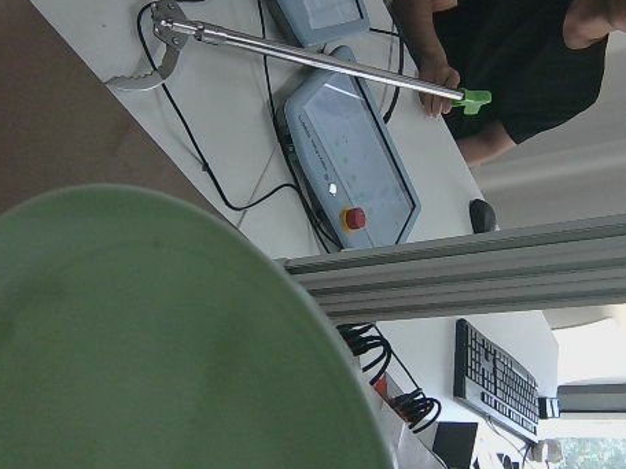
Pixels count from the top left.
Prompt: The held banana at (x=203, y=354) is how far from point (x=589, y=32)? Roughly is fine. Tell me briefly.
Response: I can't find the held banana in this picture.

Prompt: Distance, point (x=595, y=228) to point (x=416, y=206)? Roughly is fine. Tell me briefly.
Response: It comes to 63 cm.

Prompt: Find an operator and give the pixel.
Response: (x=538, y=22)

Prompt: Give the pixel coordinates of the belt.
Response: This photo doesn't show any belt.

